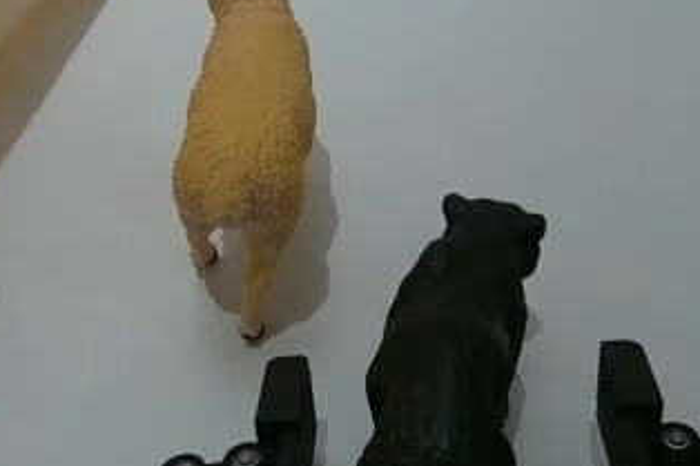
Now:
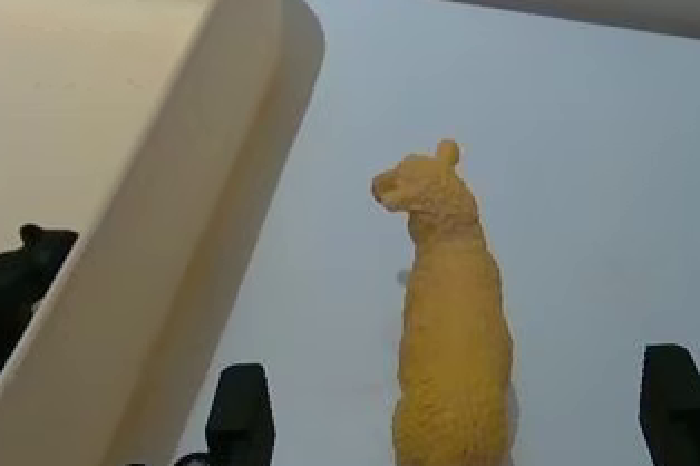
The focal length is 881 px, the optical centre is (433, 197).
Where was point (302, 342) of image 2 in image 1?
[98, 161]
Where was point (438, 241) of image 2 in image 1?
[235, 1]
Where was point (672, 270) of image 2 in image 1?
[510, 110]
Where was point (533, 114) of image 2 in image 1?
out of view
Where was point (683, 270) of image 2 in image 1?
[522, 111]
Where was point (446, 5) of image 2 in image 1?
out of view
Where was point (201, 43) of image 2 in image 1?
out of view
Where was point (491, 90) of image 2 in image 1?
out of view
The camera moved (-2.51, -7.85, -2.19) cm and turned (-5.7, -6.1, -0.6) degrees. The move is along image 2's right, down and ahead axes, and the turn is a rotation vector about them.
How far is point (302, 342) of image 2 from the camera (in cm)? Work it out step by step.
Match in image 1: (98, 161)
Lens distortion: small
Without the rotation = (98, 161) rotated by (5.7, 6.1, 0.6) degrees = (200, 72)
Shift in y = 72 - 342 = -270 px
Pixels from centre = 72 - 197 = -125 px
Depth = (focal length * move down - pixels from centre * move ahead) / shift = (881 * (-7.85) - (-125) * (-2.19)) / (-270) = (-6915.85 - 273.75) / (-270) = -7189.6 / (-270) = 26.6 cm
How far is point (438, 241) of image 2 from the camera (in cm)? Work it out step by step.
Match in image 1: (235, 1)
Lens distortion: small
Without the rotation = (235, 1) rotated by (5.7, 6.1, 0.6) degrees = (330, -91)
Shift in y = -91 - 241 = -332 px
Pixels from centre = -91 - 197 = -288 px
Depth = (focal length * move down - pixels from centre * move ahead) / shift = (881 * (-7.85) - (-288) * (-2.19)) / (-332) = (-6915.85 - 630.72) / (-332) = -7546.57 / (-332) = 22.7 cm
